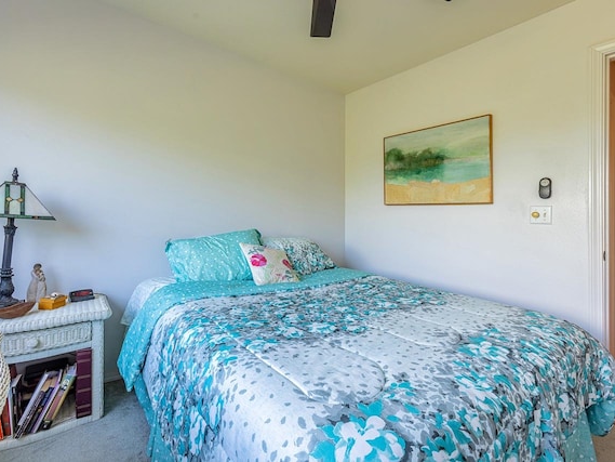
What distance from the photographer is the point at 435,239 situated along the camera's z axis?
269 cm

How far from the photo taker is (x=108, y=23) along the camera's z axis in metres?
2.20

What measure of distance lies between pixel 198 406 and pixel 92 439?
106 cm

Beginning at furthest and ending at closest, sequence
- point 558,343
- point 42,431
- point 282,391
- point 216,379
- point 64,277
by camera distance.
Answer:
point 64,277
point 42,431
point 558,343
point 216,379
point 282,391

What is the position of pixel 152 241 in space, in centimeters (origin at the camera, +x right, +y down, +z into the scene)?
(-108, 8, 240)

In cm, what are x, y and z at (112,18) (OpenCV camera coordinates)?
(-125, -137, 222)

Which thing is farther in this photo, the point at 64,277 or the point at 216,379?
the point at 64,277

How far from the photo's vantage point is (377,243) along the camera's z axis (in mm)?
3182

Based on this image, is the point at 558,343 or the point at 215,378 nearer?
the point at 215,378

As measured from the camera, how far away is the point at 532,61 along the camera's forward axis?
82.6 inches

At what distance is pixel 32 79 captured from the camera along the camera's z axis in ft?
6.55

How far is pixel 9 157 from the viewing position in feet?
6.36

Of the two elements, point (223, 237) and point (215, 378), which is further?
point (223, 237)

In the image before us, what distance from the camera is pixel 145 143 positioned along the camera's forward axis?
2.35 metres

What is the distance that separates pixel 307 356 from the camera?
1.08 m

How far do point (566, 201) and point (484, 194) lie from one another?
0.49 m

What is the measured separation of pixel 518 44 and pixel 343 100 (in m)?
1.68

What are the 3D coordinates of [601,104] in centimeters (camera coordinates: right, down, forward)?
(168, -72, 183)

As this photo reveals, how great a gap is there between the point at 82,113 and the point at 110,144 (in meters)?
0.22

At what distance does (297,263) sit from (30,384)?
5.34ft

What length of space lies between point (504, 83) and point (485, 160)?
52cm

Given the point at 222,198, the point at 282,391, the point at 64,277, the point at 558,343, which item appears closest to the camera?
the point at 282,391

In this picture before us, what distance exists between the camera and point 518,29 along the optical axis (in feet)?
7.07
